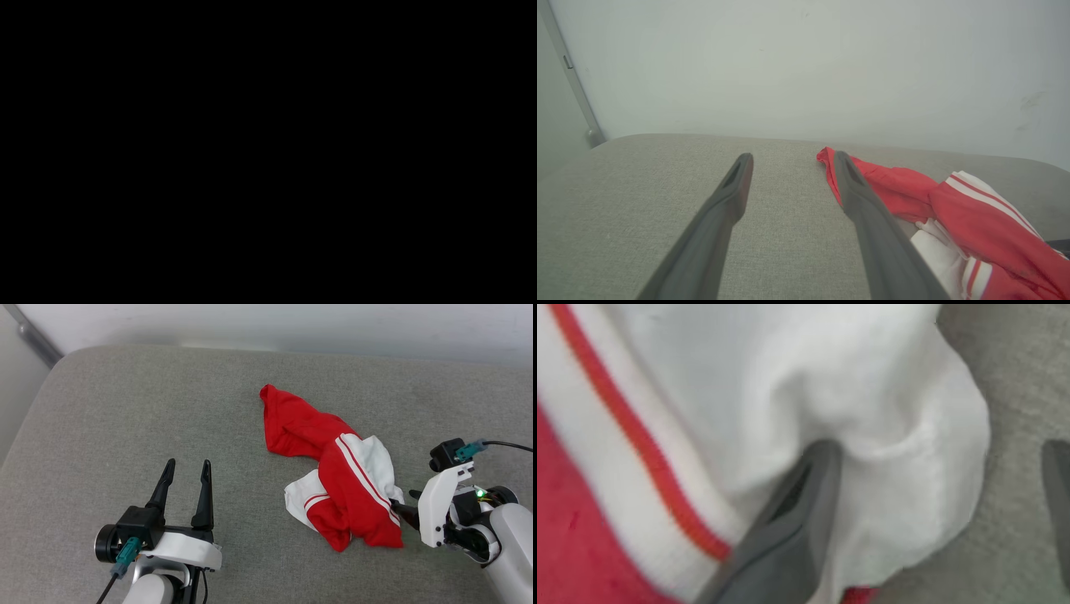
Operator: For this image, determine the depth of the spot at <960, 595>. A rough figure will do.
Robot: Its depth is about 11 centimeters.
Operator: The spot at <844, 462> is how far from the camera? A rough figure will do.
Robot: Approximately 11 centimeters.
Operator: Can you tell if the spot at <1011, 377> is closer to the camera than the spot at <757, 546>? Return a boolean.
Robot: False
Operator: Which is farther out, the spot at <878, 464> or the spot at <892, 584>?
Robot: I think the spot at <892, 584>.
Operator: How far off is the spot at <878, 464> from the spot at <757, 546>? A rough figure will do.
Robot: My estimate is 3 centimeters.
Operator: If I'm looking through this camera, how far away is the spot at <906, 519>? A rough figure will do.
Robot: 10 centimeters.
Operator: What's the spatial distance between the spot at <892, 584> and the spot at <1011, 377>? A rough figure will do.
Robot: It's about 6 centimeters.
